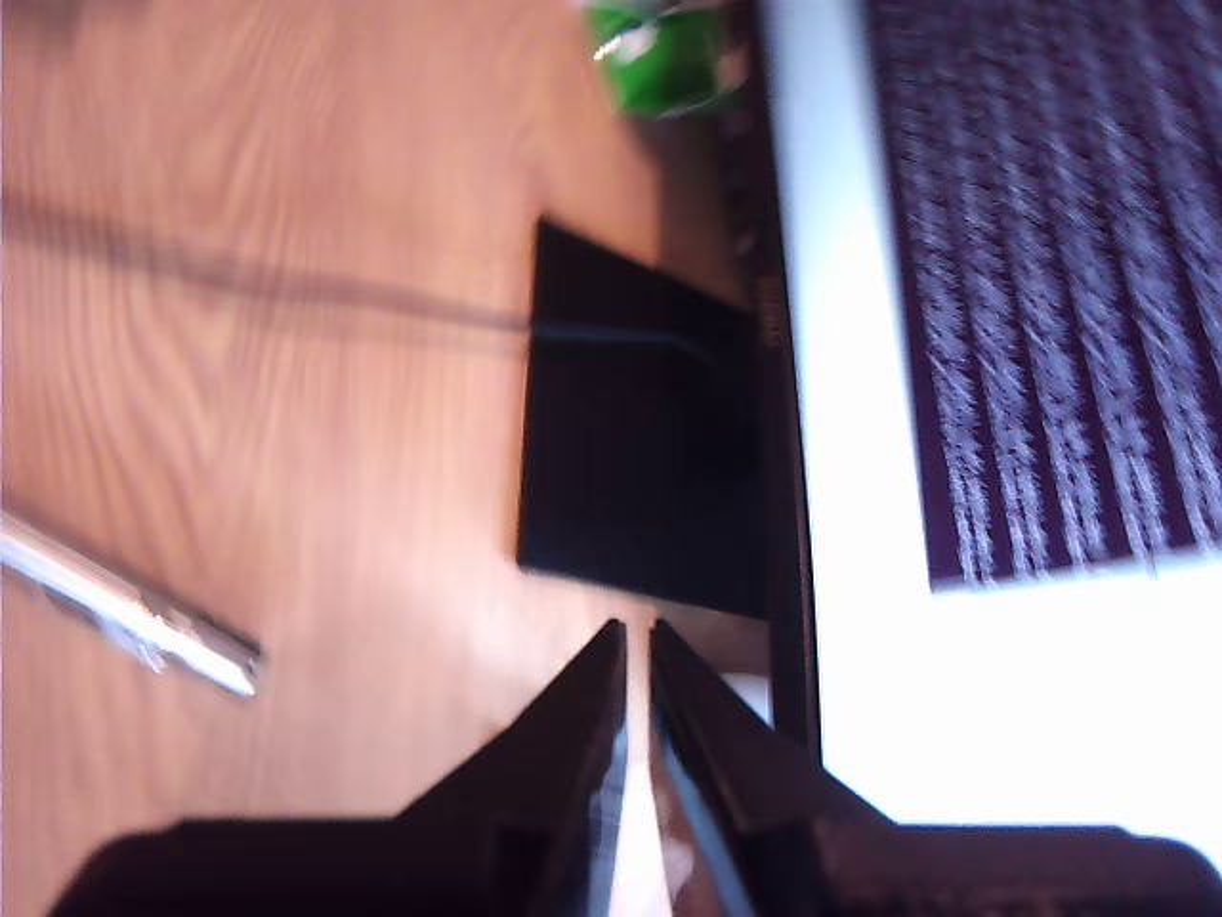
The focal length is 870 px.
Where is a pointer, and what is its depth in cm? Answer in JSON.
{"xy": [125, 612], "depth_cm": 25.9}
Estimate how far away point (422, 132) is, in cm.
40.8
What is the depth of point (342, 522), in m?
0.327
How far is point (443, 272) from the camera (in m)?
0.393
